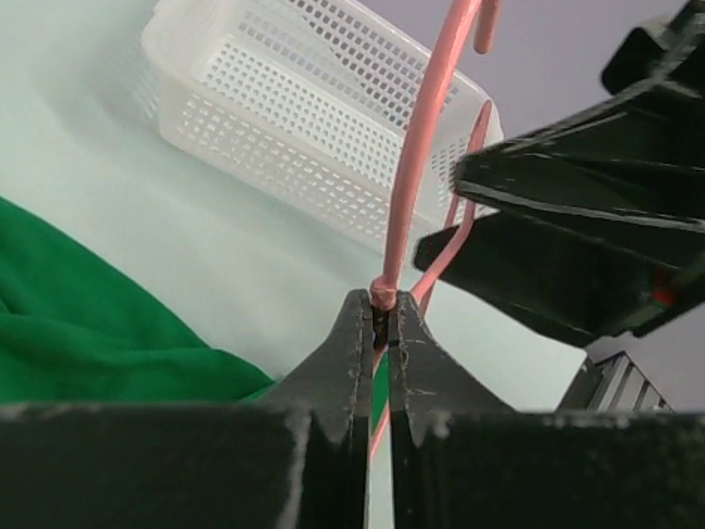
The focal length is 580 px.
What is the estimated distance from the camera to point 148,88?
545 mm

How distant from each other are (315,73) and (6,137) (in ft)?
1.099

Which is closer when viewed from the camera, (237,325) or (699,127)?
(699,127)

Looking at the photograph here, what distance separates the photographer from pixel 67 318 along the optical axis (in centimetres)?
39.5

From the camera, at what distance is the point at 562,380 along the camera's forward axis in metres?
0.645

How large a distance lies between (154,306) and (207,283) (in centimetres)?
5.2

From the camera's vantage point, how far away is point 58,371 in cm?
35.0

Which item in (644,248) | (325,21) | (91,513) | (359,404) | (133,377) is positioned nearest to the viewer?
(91,513)

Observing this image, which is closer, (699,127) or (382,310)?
(382,310)

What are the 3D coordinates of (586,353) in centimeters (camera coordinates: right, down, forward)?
(28.4, 10.8, 69.3)

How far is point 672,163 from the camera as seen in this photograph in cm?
19.1

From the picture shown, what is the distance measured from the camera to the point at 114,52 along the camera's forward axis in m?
0.546

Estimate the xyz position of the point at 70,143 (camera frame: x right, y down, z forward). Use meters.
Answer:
(-0.225, -0.097, 0.474)

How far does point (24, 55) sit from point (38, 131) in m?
0.082

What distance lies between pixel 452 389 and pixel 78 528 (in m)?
0.060

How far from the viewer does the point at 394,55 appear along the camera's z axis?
2.135ft

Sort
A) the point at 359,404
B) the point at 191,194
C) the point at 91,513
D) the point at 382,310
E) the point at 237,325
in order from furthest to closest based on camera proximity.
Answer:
the point at 191,194, the point at 237,325, the point at 382,310, the point at 359,404, the point at 91,513

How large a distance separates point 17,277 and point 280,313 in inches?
7.53

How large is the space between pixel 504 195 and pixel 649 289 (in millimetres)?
67

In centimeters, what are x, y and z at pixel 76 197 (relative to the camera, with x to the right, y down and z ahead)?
(-20.9, -5.1, 45.2)

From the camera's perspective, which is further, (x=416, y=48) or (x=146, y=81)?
(x=416, y=48)

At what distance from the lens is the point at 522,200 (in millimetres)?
178

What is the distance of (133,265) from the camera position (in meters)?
0.447
